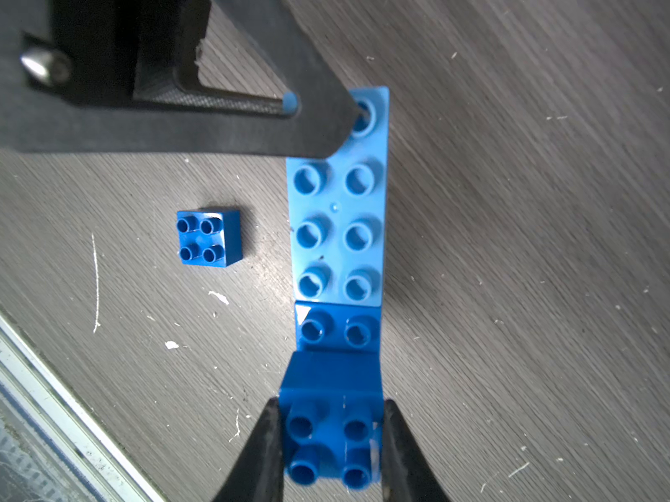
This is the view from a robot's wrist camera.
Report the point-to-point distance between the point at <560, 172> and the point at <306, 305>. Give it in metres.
A string stretched from the point at <560, 172> to the point at <306, 305> would measure 0.144 meters.

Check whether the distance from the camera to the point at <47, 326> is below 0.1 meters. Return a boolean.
false

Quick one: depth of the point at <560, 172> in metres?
The estimated depth of the point at <560, 172> from the camera is 0.139 meters.

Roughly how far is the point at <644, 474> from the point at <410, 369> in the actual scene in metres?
The distance from the point at <644, 474> to the point at <410, 369> is 0.145 meters.

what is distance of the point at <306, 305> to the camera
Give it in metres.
From where the picture was taken, the point at <306, 305> is about 0.093 meters away.

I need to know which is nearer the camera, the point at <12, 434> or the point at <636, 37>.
For the point at <12, 434> versus the point at <636, 37>, closer to the camera is the point at <636, 37>.

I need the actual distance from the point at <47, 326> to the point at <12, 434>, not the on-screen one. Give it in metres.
A string stretched from the point at <47, 326> to the point at <12, 434> would measure 0.135 meters.

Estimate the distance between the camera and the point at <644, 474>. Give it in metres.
The point at <644, 474> has a depth from the camera of 0.158 meters.

